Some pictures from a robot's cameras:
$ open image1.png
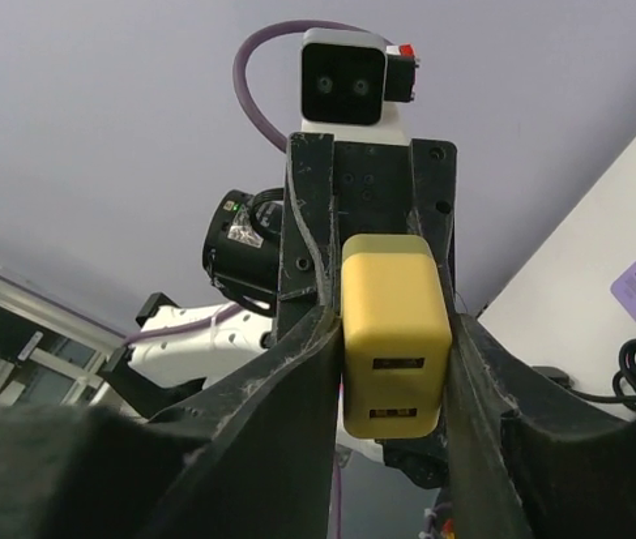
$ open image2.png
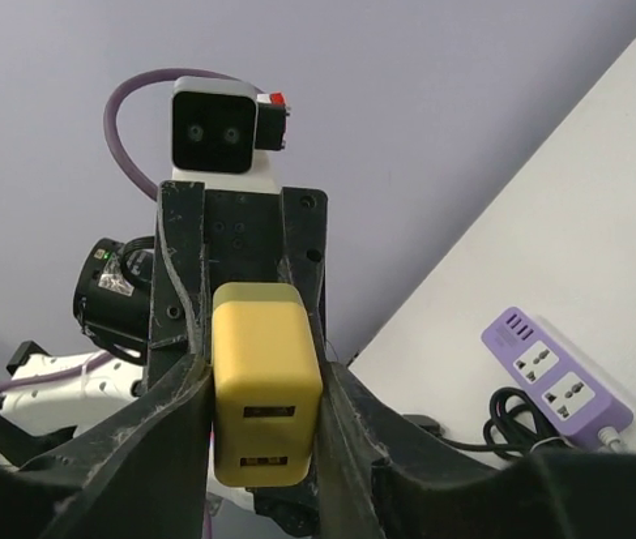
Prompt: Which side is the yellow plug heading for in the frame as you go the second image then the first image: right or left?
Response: right

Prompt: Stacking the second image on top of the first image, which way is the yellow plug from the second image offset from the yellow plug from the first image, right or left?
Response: left

